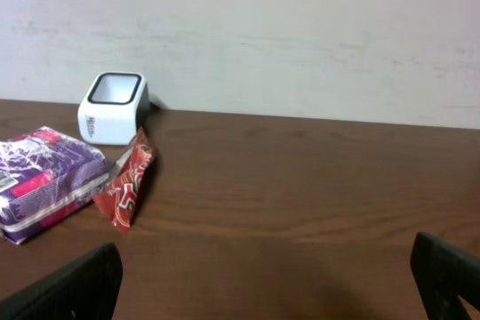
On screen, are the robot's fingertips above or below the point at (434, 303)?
Above
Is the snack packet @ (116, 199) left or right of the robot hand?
Left
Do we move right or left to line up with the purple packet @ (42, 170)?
Left
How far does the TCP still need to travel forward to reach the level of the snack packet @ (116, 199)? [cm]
19.7 centimeters
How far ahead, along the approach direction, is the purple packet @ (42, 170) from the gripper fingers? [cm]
19.7 centimeters
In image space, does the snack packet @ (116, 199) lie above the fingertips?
Yes
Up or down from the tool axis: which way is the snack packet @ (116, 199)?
Down
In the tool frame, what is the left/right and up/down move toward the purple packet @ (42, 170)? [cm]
23.2 centimeters to the left / 6.6 centimeters down
